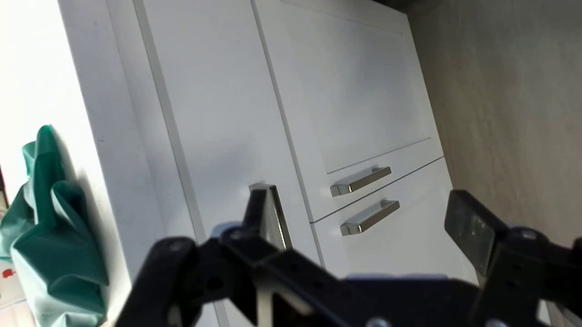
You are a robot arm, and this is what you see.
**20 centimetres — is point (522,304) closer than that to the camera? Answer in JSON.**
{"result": true}

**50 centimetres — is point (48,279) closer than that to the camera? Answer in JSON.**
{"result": true}

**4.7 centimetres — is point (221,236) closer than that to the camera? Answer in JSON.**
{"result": false}

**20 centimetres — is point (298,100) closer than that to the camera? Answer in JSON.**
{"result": false}

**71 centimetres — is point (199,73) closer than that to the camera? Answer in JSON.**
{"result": true}

